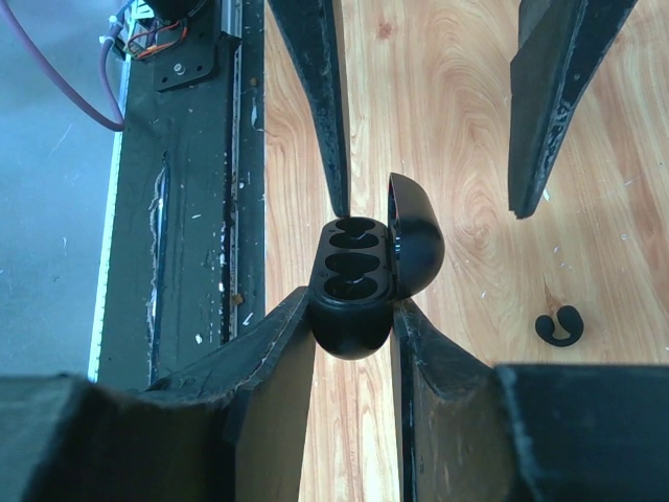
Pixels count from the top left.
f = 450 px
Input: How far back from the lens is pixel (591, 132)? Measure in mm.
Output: 287mm.
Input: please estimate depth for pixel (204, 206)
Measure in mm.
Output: 396mm.
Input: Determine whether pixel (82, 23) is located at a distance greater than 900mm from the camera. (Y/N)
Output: N.
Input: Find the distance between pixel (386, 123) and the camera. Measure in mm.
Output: 350mm.
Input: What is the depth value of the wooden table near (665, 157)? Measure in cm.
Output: 26.5cm.
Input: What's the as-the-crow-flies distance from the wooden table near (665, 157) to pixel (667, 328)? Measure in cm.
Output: 10.8cm.
